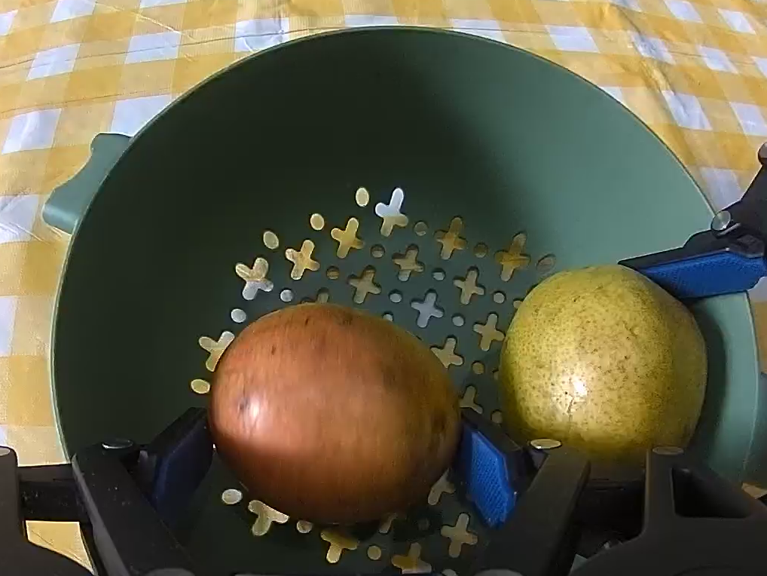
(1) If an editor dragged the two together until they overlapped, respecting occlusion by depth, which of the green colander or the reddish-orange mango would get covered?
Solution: the green colander
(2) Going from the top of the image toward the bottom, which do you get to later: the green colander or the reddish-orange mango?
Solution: the reddish-orange mango
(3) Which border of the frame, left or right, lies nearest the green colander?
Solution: left
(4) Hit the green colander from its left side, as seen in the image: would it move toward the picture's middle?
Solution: yes
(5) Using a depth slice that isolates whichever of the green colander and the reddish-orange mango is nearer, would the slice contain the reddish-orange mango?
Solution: yes
